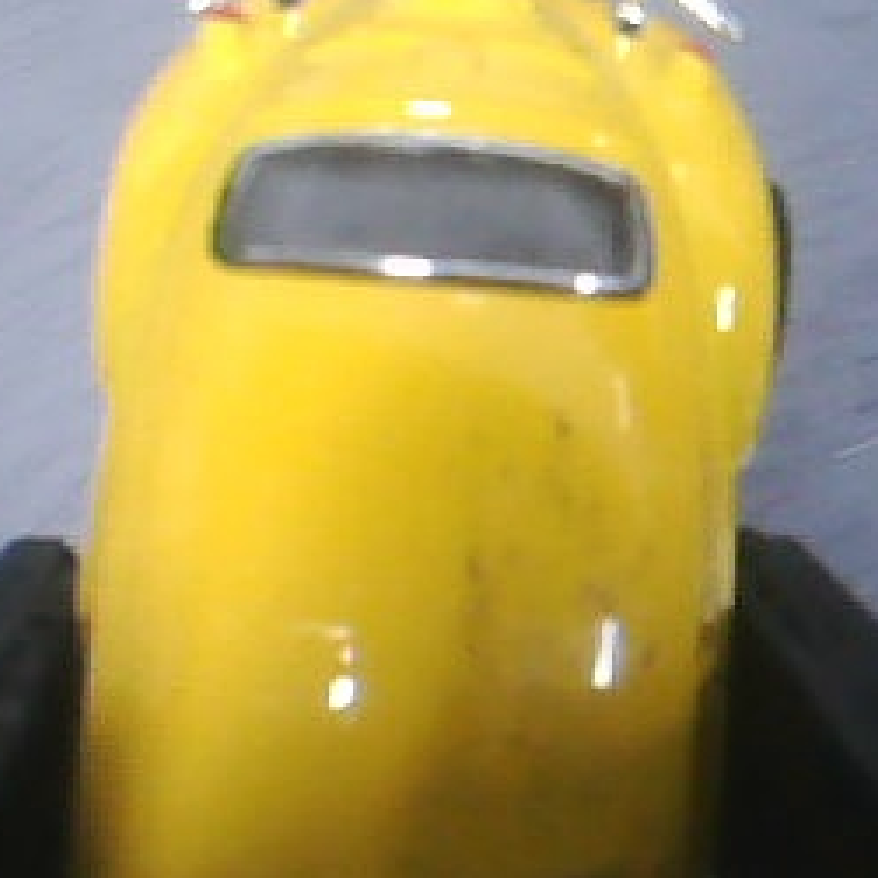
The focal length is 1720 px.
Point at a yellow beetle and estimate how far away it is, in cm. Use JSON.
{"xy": [445, 236], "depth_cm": 10.0}
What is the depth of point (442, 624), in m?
0.09
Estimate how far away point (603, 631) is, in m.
0.09
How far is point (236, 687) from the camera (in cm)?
9.0
